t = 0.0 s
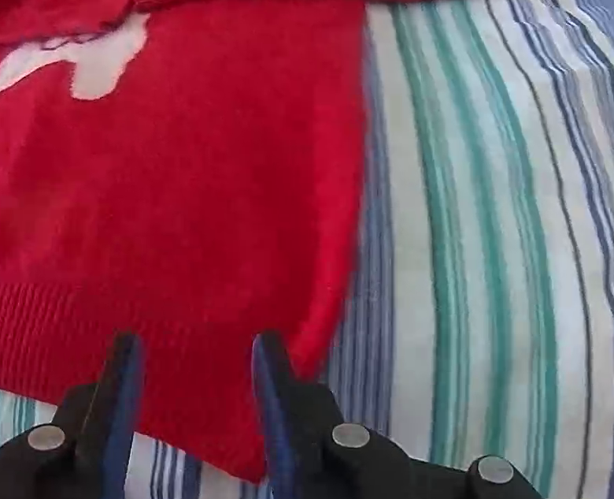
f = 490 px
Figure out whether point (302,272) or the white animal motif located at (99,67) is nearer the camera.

point (302,272)

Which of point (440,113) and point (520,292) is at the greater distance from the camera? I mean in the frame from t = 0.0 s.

point (440,113)

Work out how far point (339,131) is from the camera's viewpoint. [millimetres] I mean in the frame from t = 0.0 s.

~211mm

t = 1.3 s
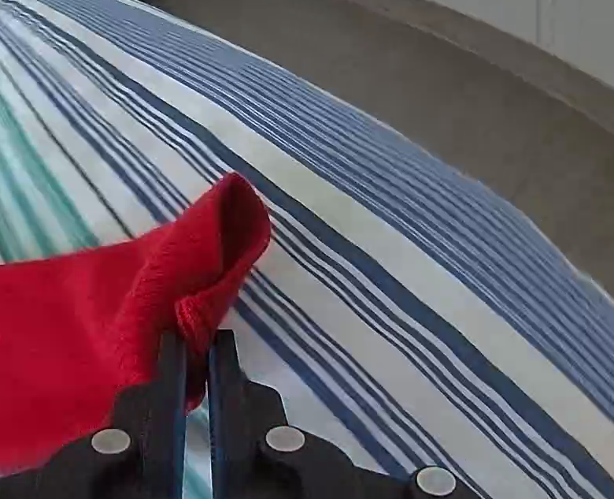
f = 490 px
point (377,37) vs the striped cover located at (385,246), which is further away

point (377,37)

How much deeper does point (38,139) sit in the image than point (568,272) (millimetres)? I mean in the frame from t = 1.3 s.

~90mm

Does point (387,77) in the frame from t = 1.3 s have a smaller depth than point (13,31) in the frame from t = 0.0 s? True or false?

false

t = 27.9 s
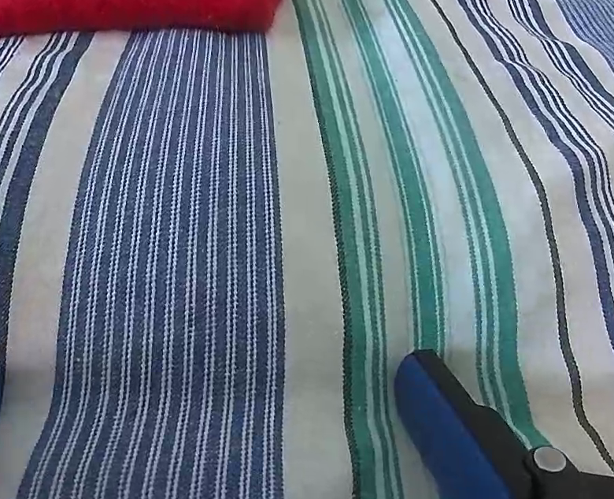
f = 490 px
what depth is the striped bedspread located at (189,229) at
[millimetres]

~111mm

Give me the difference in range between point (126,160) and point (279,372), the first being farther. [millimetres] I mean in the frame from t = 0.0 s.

~108mm

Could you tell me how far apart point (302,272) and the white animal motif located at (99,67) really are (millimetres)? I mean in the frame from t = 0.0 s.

~169mm

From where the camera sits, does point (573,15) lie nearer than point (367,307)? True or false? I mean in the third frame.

false

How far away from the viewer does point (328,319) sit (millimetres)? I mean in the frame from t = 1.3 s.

~176mm

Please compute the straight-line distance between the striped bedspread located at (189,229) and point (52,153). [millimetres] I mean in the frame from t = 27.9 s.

~50mm

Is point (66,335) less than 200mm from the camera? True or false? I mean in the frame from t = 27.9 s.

true

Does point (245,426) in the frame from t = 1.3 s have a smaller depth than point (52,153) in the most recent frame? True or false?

true

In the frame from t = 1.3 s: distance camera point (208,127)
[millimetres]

~245mm

